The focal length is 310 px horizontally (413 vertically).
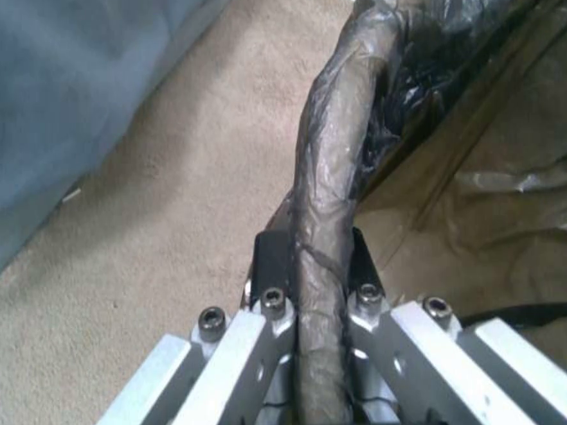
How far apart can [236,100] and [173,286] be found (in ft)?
0.81

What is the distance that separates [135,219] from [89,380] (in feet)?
0.45

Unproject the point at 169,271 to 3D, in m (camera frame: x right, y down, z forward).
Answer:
(-0.129, 0.050, 0.349)

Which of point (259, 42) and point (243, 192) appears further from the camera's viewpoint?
point (259, 42)

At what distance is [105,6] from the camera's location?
0.797 ft

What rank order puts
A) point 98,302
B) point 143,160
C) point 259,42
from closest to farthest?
point 98,302 → point 143,160 → point 259,42

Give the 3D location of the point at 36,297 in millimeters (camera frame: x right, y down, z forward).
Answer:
(-249, 64, 305)

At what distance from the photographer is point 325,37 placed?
63.7cm

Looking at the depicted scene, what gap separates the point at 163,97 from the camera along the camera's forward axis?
45.8 centimetres

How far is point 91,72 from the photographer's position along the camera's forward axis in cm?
24.2

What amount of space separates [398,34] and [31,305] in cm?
36.5

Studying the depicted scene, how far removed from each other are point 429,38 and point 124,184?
35.5cm

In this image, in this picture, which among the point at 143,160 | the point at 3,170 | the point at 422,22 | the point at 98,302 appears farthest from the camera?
the point at 143,160

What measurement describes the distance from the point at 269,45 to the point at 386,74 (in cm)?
48.6

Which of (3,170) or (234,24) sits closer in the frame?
(3,170)

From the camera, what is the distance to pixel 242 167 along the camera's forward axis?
1.435ft

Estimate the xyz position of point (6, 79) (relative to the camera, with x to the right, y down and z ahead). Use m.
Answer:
(-0.168, -0.061, 0.184)

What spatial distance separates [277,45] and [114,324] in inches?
17.53

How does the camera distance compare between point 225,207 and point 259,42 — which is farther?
point 259,42

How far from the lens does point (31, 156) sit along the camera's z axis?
0.21m

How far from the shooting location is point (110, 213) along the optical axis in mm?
361

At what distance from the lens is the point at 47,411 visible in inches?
10.63

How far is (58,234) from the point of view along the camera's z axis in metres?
0.34
